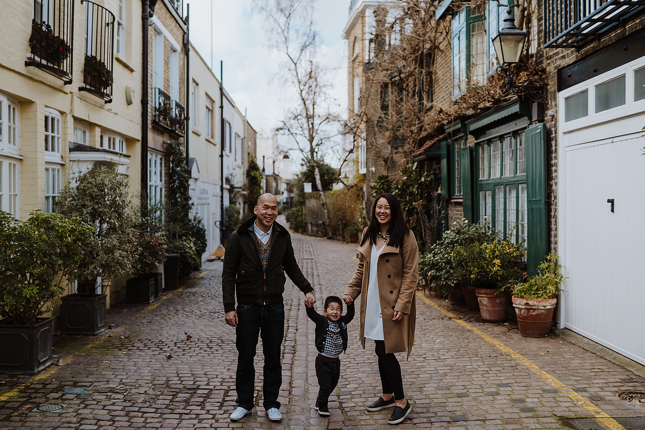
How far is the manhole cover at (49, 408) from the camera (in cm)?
444.5
